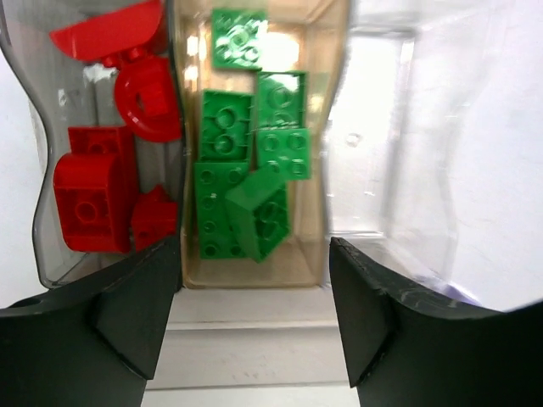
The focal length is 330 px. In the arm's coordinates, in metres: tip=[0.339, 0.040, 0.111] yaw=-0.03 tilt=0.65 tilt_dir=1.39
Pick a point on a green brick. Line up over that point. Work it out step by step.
Green brick: pixel (257, 209)
Going straight down, the gripper lands at: (248, 224)
Gap right in the picture ≈ 0.005 m
Gap up in the picture ≈ 0.005 m
Picture right, in the arm's axes = (cos(yaw), sin(yaw)) = (cos(-0.03), sin(-0.03)) = (1.000, -0.030)
Picture up, in the arm's axes = (-sin(yaw), cos(yaw)) = (0.030, 1.000)
Move = gap right × picture right + gap up × picture up = 0.005 × (1.000, -0.030) + 0.005 × (0.030, 1.000) = (0.005, 0.005) m
Target = tip + move = (0.339, 0.040) + (0.005, 0.005) = (0.344, 0.045) m
Length of the move = √(0.005² + 0.005²) = 0.007 m
Lined up before the move (within 0.02 m)? 0.007 < 0.02, so yes
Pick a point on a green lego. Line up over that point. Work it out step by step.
Green lego: pixel (282, 89)
Going straight down, the gripper lands at: (248, 224)
Gap right in the picture ≈ 0.024 m
Gap up in the picture ≈ 0.073 m
Picture right, in the arm's axes = (cos(yaw), sin(yaw)) = (cos(-0.03), sin(-0.03)) = (1.000, -0.030)
Picture up, in the arm's axes = (-sin(yaw), cos(yaw)) = (0.030, 1.000)
Move = gap right × picture right + gap up × picture up = 0.024 × (1.000, -0.030) + 0.073 × (0.030, 1.000) = (0.026, 0.072) m
Target = tip + move = (0.339, 0.040) + (0.026, 0.072) = (0.365, 0.112) m
Length of the move = √(0.026² + 0.072²) = 0.077 m
Lined up before the move (within 0.02 m)? 0.077 ≥ 0.02, so no
